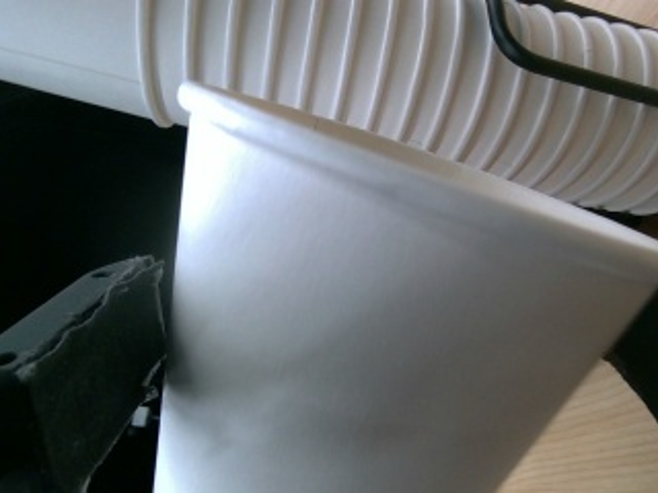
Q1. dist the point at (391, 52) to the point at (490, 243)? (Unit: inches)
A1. 5.7 inches

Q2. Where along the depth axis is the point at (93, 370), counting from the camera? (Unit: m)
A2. 0.062 meters

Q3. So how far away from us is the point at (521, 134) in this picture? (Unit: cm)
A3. 18.4 centimeters

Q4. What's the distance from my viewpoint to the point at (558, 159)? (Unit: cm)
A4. 19.1 centimeters

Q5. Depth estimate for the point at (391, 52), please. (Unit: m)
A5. 0.169 meters

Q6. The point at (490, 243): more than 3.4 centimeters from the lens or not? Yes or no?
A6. yes

